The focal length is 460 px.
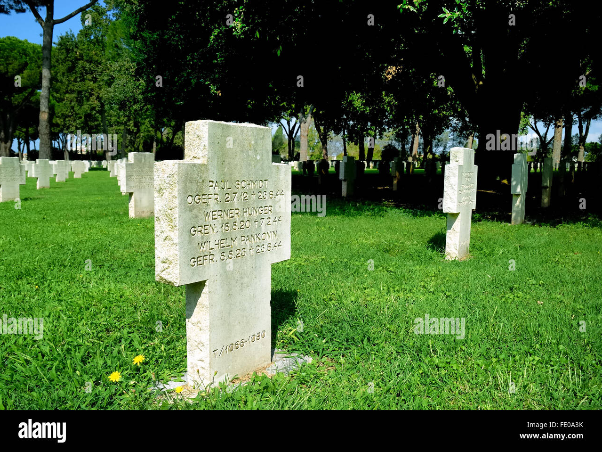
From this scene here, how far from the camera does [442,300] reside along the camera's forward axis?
4876mm

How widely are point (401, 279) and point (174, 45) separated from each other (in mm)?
19948

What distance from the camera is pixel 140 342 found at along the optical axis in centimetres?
387

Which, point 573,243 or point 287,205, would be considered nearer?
point 287,205

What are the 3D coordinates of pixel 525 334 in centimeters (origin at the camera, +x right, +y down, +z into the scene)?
(196, 95, 403)

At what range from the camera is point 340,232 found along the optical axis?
29.8 feet

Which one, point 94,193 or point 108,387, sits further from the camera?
point 94,193

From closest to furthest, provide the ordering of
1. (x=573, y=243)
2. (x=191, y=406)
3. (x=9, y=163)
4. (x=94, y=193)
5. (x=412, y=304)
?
(x=191, y=406), (x=412, y=304), (x=573, y=243), (x=9, y=163), (x=94, y=193)

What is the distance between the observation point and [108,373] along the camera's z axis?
11.0ft

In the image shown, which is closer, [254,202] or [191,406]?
[191,406]

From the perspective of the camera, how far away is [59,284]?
5.28 m

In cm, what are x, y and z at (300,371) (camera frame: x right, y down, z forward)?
(0, 112, 354)

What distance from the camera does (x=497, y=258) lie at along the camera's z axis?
6.93 meters

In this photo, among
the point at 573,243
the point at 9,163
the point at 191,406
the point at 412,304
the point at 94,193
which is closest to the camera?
the point at 191,406

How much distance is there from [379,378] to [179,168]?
6.66 ft

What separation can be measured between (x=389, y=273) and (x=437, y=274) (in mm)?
636

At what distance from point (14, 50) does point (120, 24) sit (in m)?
10.9

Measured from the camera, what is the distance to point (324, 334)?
416 centimetres

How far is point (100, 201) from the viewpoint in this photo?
1468 centimetres

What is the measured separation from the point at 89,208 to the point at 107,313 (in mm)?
9193

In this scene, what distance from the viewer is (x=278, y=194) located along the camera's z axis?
12.4ft

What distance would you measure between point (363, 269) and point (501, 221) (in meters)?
6.00

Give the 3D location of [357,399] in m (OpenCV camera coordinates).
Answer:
(0.38, 1.15, 3.04)
